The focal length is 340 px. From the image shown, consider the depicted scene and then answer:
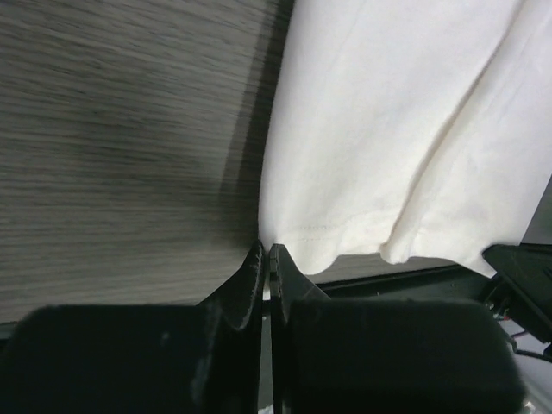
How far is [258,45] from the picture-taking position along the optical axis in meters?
0.113

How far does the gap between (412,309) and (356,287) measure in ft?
0.689

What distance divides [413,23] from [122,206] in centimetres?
13.5

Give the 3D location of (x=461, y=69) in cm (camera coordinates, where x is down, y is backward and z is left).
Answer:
(-6.8, -16.3, -9.0)

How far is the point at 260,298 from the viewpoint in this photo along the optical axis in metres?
0.085

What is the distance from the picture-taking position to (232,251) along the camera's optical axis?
158mm

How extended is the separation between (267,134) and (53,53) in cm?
7.3

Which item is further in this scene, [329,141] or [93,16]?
[329,141]

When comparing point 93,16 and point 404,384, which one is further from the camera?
point 93,16

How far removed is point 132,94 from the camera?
4.01 inches

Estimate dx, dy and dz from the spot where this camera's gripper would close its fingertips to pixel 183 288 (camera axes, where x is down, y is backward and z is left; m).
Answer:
(0.018, -0.006, 0.040)

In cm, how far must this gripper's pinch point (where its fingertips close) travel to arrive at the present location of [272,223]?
1.2

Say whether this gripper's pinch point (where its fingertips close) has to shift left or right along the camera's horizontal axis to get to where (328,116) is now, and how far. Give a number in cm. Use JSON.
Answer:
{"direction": "right", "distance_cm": 2.5}

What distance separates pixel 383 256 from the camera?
209 millimetres

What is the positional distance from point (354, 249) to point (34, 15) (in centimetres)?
16.9

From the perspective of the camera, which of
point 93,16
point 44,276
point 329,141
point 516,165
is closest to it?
point 93,16

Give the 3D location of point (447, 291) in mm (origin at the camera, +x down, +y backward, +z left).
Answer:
(80, -325, -165)

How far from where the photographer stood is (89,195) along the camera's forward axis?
0.366 ft

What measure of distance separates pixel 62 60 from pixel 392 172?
148 mm

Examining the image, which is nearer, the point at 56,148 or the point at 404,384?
the point at 404,384

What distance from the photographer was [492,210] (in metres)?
0.237

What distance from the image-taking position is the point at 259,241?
0.150 meters

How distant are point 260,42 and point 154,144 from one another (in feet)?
0.161

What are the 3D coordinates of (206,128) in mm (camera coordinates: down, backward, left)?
(-29, -120, 25)

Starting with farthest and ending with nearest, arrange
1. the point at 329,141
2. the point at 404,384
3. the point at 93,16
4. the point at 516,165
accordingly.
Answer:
the point at 516,165 > the point at 329,141 > the point at 93,16 > the point at 404,384

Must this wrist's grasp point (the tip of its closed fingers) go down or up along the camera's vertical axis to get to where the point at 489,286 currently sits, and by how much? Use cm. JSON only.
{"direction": "down", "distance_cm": 7.1}

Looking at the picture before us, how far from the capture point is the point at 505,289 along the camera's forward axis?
409mm
